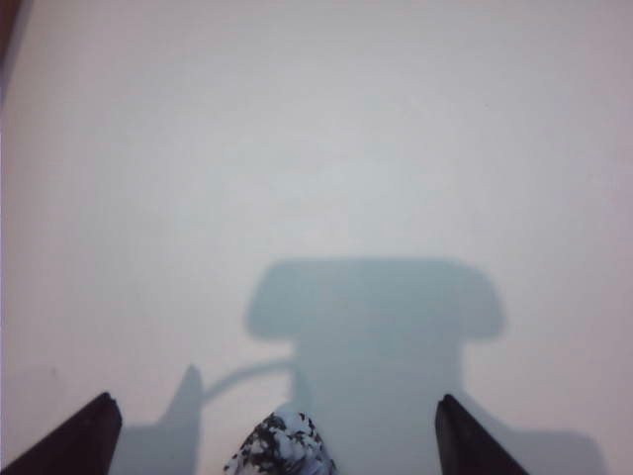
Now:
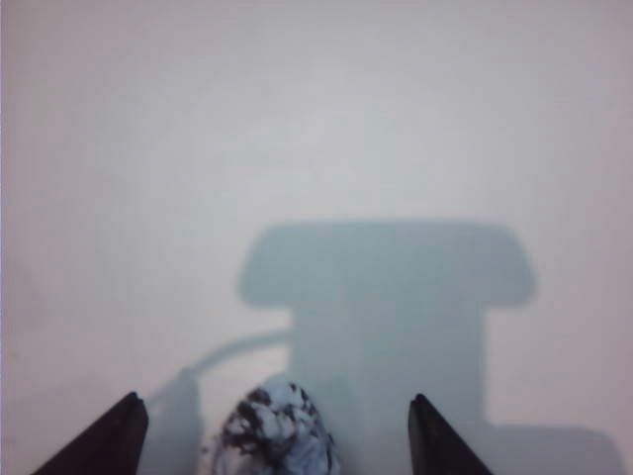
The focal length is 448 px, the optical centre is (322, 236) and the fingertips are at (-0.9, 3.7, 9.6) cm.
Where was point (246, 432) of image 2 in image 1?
[265, 452]
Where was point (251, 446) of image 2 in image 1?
[269, 465]
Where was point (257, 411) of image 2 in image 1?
[275, 434]
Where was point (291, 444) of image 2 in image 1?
[301, 466]
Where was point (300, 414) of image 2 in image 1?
[308, 440]
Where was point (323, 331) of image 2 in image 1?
[322, 362]
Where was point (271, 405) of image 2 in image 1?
[286, 430]
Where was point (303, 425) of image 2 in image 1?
[311, 450]
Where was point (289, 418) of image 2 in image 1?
[300, 442]
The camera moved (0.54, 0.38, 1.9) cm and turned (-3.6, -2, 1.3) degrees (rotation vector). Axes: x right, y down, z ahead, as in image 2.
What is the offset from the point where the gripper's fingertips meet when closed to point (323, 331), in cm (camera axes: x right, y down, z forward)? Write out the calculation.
In image 1: (322, 362)
Lens distortion: small
With the camera's turn undone = (322, 362) rotated by (3.6, 2, -1.3) degrees = (340, 332)
Parallax in x = 340 - 323 = 17 px
Pixels from centre = 340 - 322 = 18 px
Depth = (focal length × move right - pixels from centre × move ahead) / parallax = (448 × 0.54 - 18 × 1.9) / 17 = (241.92 - 34.2) / 17 = 207.72 / 17 = 12.2 cm
Right of the camera = (x - centre x) × depth / focal length = (323 - 322) × 12.2 / 448 = 0.0 cm
Down from the camera = (y - centre y) × depth / focal length = (331 - 236) × 12.2 / 448 = 2.6 cm
From the fingertips = (right, down, depth) - fingertips = (0.0, 2.6, 12.2) - (-0.9, 3.7, 9.6) = (0.9, -1.1, 2.6) cm
Would closing now pinch that exact spot? no
